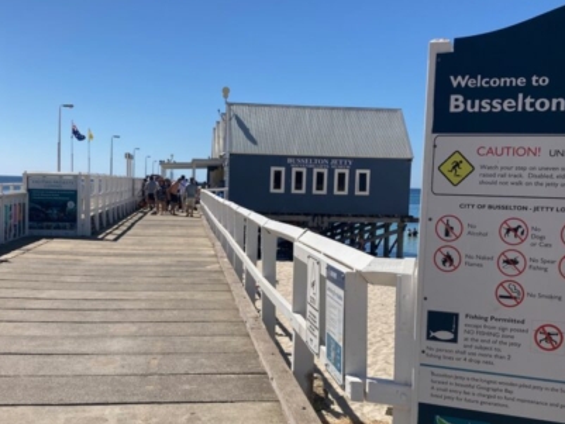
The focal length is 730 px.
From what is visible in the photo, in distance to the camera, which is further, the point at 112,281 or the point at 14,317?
the point at 112,281

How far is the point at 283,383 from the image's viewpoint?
455cm

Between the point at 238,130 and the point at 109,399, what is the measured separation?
3395 centimetres

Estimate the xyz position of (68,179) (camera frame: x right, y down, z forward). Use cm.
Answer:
(-480, -72, 1630)

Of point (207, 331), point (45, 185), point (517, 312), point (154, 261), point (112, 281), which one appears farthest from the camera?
point (45, 185)

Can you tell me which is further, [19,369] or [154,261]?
[154,261]

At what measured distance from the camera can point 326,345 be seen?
12.7ft

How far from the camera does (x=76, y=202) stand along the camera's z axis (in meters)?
16.2

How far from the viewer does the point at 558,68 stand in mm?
3055

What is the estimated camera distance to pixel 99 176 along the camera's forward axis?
1892 centimetres

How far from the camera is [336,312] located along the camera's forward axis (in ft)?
11.8

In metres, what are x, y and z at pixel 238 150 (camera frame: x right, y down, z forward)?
(-2.21, -3.10, 36.96)

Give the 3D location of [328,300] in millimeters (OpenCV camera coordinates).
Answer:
(240, 461, 3772)

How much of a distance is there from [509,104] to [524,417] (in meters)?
1.32

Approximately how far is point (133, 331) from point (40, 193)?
10474 millimetres

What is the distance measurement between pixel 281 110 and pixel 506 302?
123 feet

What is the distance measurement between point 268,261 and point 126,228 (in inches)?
543

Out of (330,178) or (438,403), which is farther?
(330,178)

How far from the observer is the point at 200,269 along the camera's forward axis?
1094 cm

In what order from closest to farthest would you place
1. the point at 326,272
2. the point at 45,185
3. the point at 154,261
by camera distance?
1. the point at 326,272
2. the point at 154,261
3. the point at 45,185

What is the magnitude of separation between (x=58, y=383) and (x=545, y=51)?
11.8 feet

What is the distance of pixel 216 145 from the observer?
48.1 meters

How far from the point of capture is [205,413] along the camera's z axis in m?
4.31
